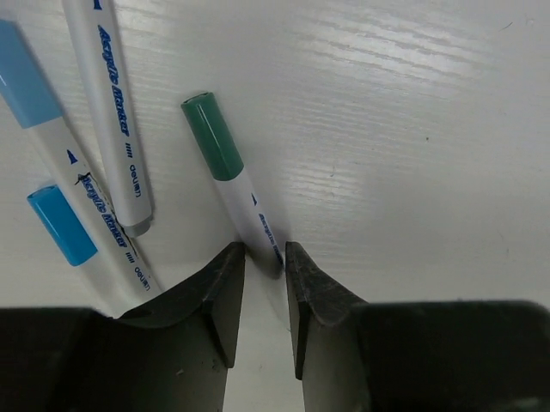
How do the blue cap at (48, 202) and the pen at (90, 17) compare, which is closer to the camera? Format: JSON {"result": "pen"}
I'd like the distance from the camera to the green cap at (201, 109). Report lengths in mm. Format: JSON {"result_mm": 112}
Ignore everything else; how wide is the blue cap at (48, 202) (mm)? Format: JSON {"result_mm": 11}
wondering how long the green cap at (201, 109) is
Report lengths in mm. Format: JSON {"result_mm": 32}
What's the physical length of the blue cap at (48, 202) (mm)? Format: JSON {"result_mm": 30}
need width of the green cap at (201, 109)
Report lengths in mm. Format: JSON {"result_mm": 12}
Please give distance of the blue cap at (48, 202) from the green cap at (201, 109). Report lengths in mm. Format: JSON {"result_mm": 65}
